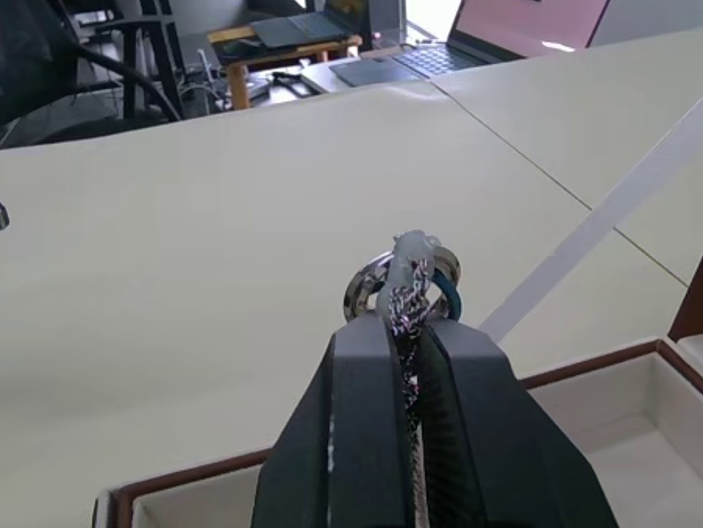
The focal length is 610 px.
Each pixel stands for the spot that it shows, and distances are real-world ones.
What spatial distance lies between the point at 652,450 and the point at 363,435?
0.151 m

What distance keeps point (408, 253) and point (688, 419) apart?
116 millimetres

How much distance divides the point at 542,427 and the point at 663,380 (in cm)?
12.8

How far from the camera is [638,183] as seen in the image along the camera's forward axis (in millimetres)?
138

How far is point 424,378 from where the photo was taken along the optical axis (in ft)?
0.287

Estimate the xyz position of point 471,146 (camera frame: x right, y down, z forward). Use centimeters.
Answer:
(8.5, -8.3, 43.4)

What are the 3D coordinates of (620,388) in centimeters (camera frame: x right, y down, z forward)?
(8.0, 3.7, 18.0)

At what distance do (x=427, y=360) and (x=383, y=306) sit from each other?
0.016 metres

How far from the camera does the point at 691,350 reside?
175 millimetres

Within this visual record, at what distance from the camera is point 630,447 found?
0.183 meters

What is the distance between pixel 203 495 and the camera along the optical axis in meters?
0.156

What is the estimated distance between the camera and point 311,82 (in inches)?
40.76

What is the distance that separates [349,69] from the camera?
3.433 ft

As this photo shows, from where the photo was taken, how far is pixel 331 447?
0.214ft

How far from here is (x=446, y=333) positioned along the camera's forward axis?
0.293ft

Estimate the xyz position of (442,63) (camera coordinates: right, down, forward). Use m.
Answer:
(0.153, -0.334, 1.026)

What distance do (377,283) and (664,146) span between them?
7.6cm
